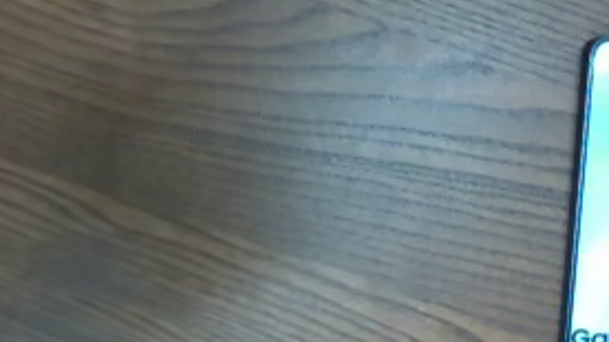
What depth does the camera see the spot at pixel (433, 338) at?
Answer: 37.0 cm
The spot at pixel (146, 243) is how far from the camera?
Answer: 35.3 cm
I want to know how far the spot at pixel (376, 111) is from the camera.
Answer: 35.8 cm
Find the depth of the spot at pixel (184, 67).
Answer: 34.7 cm
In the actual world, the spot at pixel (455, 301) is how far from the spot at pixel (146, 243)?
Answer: 15.6 cm
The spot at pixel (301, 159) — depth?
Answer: 35.7 cm
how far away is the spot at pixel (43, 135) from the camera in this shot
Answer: 34.3 cm
